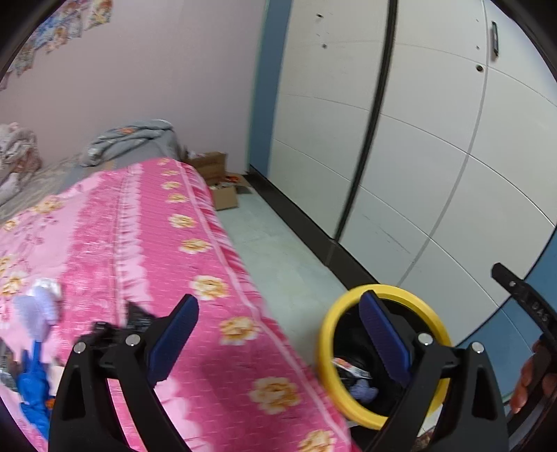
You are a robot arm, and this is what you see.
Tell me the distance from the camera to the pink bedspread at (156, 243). about 32.7 cm
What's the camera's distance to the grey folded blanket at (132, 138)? about 88.4 cm
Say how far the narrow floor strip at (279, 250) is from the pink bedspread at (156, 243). about 95.5 cm
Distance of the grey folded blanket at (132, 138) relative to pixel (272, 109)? about 90.2 cm
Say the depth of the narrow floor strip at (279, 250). about 125.5 cm
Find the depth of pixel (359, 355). about 45.9 cm
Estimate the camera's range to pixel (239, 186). about 181.3 cm
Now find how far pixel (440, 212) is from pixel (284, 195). about 99.5 cm
